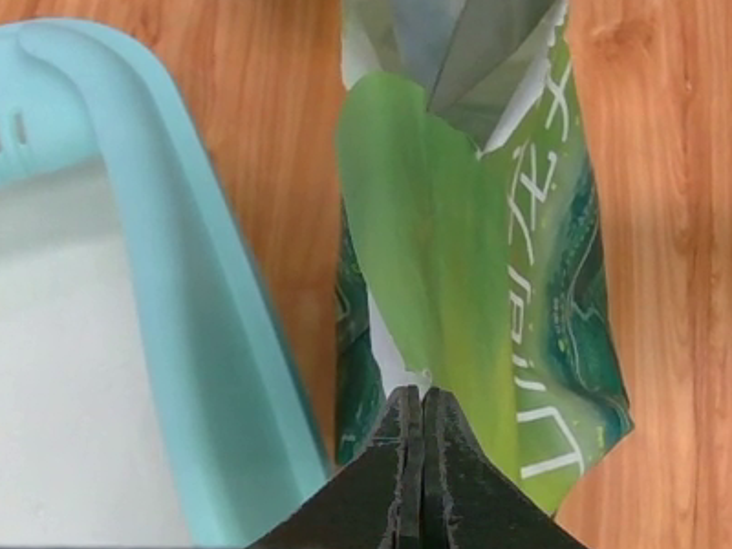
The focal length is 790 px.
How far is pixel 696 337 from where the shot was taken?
0.44 meters

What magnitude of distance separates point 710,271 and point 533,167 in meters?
0.22

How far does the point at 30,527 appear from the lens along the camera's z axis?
44.7cm

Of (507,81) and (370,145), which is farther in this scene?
(507,81)

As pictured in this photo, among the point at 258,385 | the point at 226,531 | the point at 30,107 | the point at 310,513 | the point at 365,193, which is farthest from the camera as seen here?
the point at 30,107

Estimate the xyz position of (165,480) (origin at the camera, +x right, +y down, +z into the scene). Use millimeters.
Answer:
(-111, 115, 446)

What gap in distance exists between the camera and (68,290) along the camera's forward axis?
1.606ft

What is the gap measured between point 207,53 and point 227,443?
306 millimetres

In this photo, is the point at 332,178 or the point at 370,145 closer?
the point at 370,145

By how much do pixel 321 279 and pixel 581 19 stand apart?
0.24 metres

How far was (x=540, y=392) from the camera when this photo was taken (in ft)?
0.92

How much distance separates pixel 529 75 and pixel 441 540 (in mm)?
165

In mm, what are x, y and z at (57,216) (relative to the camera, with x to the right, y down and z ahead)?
(-187, -35, 502)

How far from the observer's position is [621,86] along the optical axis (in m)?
0.49

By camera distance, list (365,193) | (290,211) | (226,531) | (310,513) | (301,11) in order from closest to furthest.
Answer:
(310,513)
(365,193)
(226,531)
(290,211)
(301,11)

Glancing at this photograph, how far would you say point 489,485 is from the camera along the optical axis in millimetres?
96

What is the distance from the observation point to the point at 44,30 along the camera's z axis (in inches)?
16.39

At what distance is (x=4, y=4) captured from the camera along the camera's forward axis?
1.845 feet

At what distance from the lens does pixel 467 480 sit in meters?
0.10

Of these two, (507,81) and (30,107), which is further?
(30,107)

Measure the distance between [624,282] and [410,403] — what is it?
35.3 centimetres

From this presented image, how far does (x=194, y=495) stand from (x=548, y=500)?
0.13 meters

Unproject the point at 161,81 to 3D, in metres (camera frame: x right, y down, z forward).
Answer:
(-0.103, -0.099, 0.420)
